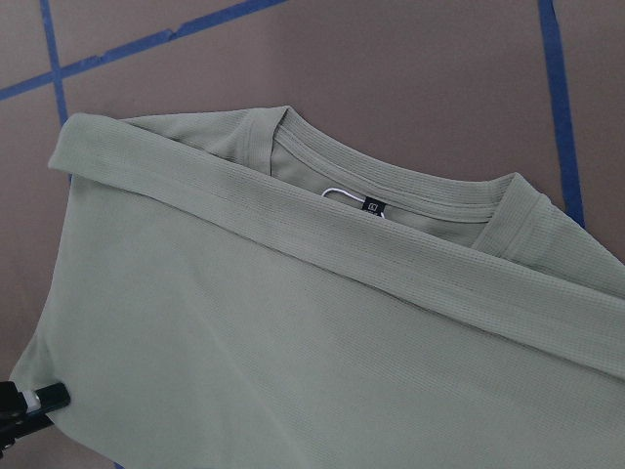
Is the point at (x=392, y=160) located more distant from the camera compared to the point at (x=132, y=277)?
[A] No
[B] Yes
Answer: A
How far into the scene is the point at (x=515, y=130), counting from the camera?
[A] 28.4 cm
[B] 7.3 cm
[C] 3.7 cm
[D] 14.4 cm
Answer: A
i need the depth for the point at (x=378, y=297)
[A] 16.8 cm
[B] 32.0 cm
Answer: B
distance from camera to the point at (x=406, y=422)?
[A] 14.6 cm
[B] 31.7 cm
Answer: B
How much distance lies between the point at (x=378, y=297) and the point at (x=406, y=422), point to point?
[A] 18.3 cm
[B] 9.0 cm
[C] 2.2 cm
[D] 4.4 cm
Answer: B
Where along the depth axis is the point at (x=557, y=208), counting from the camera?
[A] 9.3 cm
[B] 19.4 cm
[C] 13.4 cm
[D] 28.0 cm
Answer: D
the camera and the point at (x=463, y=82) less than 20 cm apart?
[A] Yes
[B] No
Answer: B
